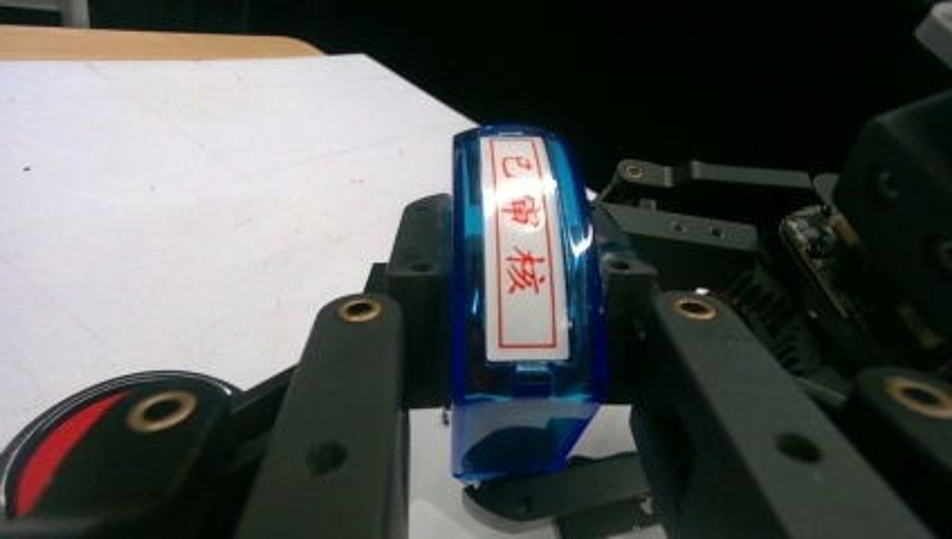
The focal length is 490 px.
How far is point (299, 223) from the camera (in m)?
0.272
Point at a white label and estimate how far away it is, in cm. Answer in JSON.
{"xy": [524, 261], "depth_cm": 7.9}
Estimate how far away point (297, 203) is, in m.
0.287
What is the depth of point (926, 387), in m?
0.061
